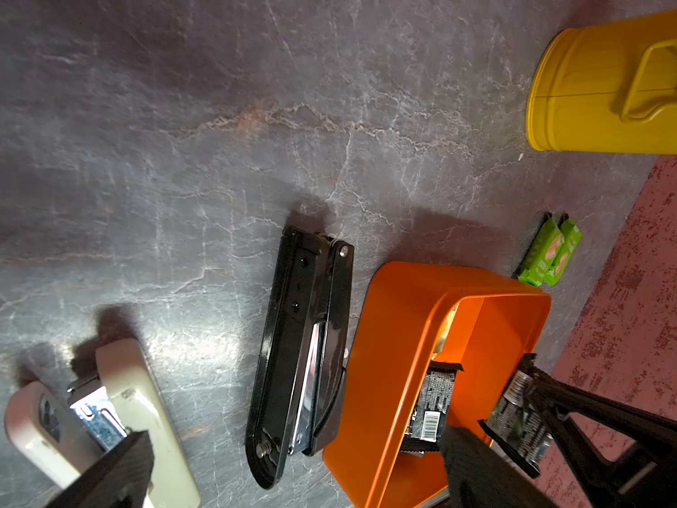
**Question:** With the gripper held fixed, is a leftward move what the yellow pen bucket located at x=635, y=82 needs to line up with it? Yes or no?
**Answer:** yes

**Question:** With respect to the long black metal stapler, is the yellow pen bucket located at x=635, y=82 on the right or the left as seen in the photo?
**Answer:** right

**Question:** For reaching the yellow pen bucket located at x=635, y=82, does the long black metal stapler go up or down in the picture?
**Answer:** up

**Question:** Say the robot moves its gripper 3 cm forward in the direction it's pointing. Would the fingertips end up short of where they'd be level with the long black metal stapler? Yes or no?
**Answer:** yes

